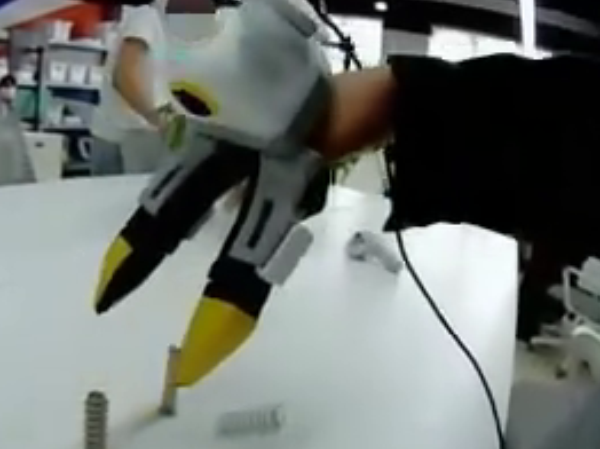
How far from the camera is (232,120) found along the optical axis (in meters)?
0.227

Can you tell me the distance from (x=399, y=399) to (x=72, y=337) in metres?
0.331

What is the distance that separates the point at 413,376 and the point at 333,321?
0.457 ft

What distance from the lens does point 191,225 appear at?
0.275 metres

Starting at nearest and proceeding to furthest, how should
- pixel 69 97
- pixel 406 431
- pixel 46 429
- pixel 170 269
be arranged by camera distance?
pixel 46 429 → pixel 406 431 → pixel 170 269 → pixel 69 97

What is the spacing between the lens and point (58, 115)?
4909mm

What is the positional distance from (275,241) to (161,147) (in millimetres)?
1447

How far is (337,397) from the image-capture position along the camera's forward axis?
1.408 ft

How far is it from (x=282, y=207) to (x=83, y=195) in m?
1.022

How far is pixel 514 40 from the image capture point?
475.1cm

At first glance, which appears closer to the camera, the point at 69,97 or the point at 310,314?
the point at 310,314

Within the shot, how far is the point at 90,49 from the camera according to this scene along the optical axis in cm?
527.9

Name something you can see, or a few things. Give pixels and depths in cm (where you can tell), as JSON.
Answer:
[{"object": "loose spring", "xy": [248, 420], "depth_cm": 35.7}, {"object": "bare pin", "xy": [170, 379]}]

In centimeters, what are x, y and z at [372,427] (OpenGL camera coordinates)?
(6.8, -16.9, -39.1)

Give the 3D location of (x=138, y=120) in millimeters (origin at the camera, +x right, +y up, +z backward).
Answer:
(-515, 359, -1527)

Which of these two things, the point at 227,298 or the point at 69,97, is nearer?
the point at 227,298

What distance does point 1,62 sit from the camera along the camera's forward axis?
473.7 cm

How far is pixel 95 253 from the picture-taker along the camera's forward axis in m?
0.691
